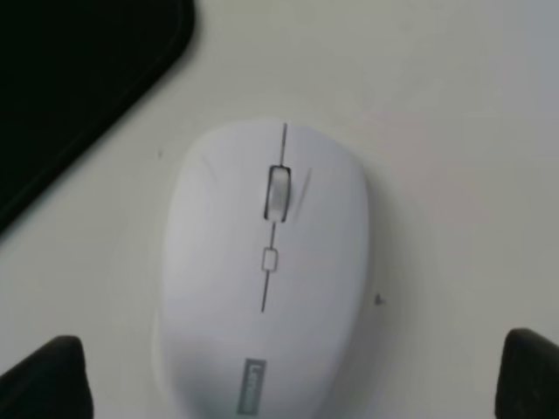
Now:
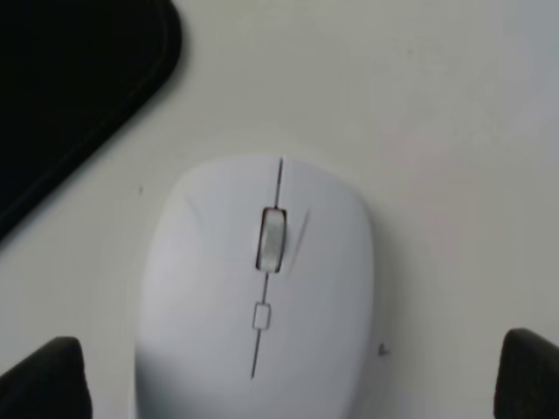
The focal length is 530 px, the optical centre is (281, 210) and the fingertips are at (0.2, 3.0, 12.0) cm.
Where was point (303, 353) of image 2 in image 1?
[307, 294]
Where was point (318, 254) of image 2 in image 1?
[320, 207]
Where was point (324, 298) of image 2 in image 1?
[325, 246]
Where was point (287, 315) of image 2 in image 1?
[292, 260]
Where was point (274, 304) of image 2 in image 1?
[281, 249]
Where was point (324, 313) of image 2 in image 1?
[325, 259]
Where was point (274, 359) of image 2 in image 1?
[281, 299]
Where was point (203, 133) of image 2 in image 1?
[215, 102]
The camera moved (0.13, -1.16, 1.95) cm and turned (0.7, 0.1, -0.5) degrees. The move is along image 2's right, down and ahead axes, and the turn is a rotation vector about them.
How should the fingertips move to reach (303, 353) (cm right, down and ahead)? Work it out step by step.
Match in image 1: (307, 294)
Lens distortion: small
Without the rotation = (307, 294) rotated by (-0.7, -0.1, 0.5) degrees = (305, 301)
Disparity in y = 301 - 353 = -52 px
Pixels from centre = 301 - 210 = 91 px
Depth = (focal length * move down - pixels from centre * move ahead) / disparity = (530 * (-1.16) - 91 * 1.95) / (-52) = (-614.8 - 177.45) / (-52) = -792.25 / (-52) = 15.2 cm
Right of the camera = (x - centre x) * depth / focal length = (303 - 281) * 15.2 / 530 = 0.6 cm
Down from the camera = (y - centre y) * depth / focal length = (353 - 210) * 15.2 / 530 = 4.1 cm
From the fingertips = (right, down, depth) - fingertips = (0.6, 4.1, 15.2) - (0.2, 3.0, 12.0) = (0.4, 1.1, 3.2) cm
Would closing now pinch that exact spot? no
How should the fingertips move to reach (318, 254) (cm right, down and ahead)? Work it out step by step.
Match in image 1: (320, 207)
Lens distortion: small
Without the rotation = (320, 207) rotated by (-0.7, -0.1, 0.5) degrees = (319, 214)
Disparity in y = 214 - 254 = -40 px
Pixels from centre = 214 - 210 = 4 px
Depth = (focal length * move down - pixels from centre * move ahead) / disparity = (530 * (-1.16) - 4 * 1.95) / (-40) = (-614.8 - 7.8) / (-40) = -622.6 / (-40) = 15.6 cm
Right of the camera = (x - centre x) * depth / focal length = (318 - 281) * 15.6 / 530 = 1.1 cm
Down from the camera = (y - centre y) * depth / focal length = (254 - 210) * 15.6 / 530 = 1.3 cm
From the fingertips = (right, down, depth) - fingertips = (1.1, 1.3, 15.6) - (0.2, 3.0, 12.0) = (0.9, -1.7, 3.6) cm
Would closing now pinch that exact spot? no
